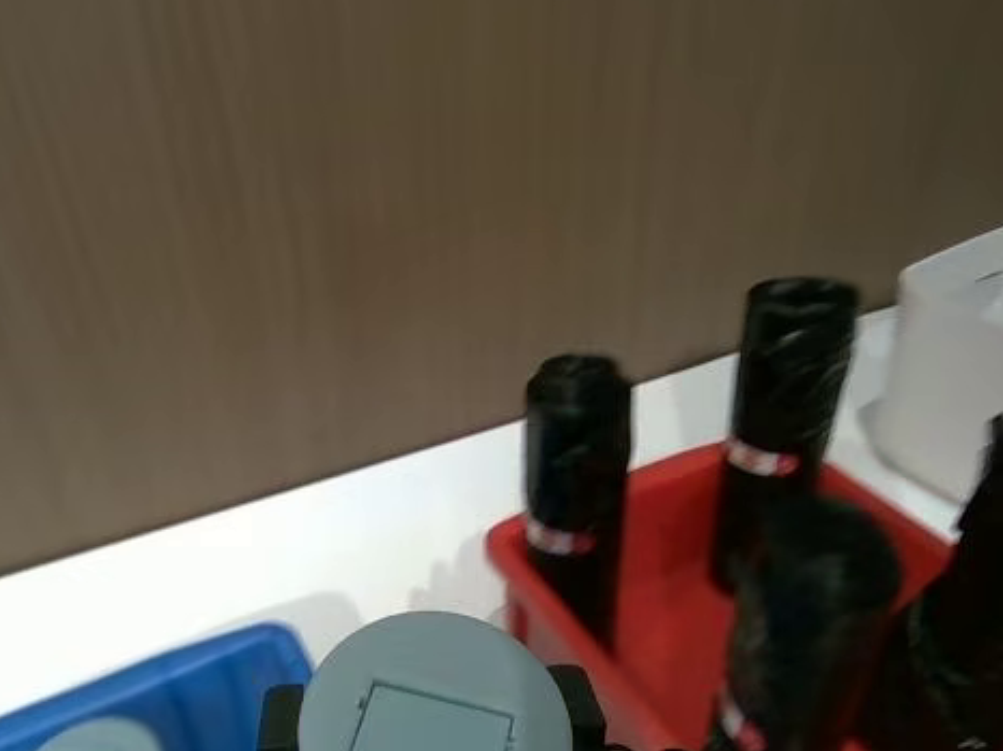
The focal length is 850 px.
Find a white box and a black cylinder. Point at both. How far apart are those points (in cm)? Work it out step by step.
White box: pixel (984, 347), depth ≈ 43.4 cm
Black cylinder: pixel (799, 319), depth ≈ 34.4 cm
Offset in the image plane ≈ 14.0 cm
Depth offset = 43.4 - 34.4 = 9.0 cm
Total distance = sqrt(offset in the image plane^2 + depth offset^2) = sqrt(14.0^2 + 9.0^2) = 16.6 cm
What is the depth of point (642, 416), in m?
0.584
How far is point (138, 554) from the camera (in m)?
0.496
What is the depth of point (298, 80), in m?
0.418
